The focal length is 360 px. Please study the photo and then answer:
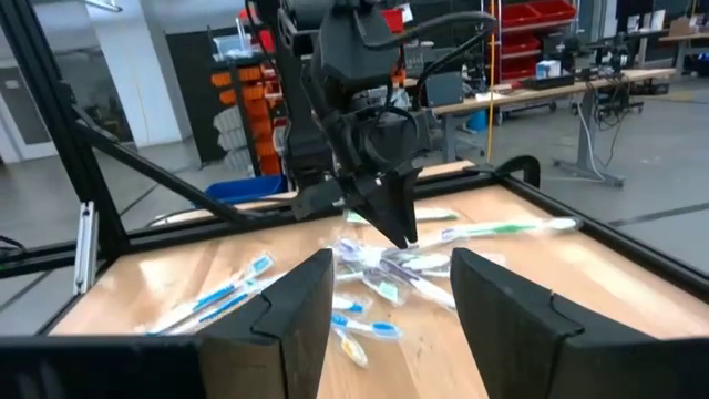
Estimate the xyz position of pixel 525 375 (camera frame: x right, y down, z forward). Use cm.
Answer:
(3.2, 3.3, 6.7)

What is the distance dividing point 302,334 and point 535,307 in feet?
0.146

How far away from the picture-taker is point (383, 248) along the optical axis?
0.516 meters

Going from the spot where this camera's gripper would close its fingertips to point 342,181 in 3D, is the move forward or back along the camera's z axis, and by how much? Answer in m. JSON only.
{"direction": "forward", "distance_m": 0.244}

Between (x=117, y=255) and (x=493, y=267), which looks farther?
(x=117, y=255)

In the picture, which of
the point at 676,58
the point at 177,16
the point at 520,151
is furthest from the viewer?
the point at 676,58

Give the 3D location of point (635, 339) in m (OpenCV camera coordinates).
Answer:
(0.044, 0.022, 0.057)

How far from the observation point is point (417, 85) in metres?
2.163

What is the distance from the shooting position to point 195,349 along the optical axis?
3.4cm

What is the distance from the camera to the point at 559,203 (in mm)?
547

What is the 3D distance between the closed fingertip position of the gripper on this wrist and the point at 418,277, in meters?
0.349

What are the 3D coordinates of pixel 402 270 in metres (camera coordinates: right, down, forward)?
(0.059, 0.088, 0.456)

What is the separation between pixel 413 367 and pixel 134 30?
5622mm

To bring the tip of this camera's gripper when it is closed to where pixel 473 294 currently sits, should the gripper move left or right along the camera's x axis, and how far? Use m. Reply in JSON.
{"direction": "right", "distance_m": 0.018}

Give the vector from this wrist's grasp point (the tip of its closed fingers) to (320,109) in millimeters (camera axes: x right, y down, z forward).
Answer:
(-46, -110, 247)

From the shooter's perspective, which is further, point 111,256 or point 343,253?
point 111,256

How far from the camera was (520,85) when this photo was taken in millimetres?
2422

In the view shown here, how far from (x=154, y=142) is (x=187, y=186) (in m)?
5.191

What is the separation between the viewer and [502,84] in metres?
2.519

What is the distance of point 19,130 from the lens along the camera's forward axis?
4.634 meters

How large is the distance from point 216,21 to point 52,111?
15.577 ft

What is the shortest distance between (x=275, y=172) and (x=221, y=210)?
78.84 inches

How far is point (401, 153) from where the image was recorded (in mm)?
338

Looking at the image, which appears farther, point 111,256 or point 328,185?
point 111,256

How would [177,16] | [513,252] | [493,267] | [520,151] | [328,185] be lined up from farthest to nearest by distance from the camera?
[177,16] → [520,151] → [513,252] → [328,185] → [493,267]

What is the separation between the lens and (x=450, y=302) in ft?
1.297

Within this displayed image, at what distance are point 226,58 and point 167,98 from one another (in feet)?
10.145
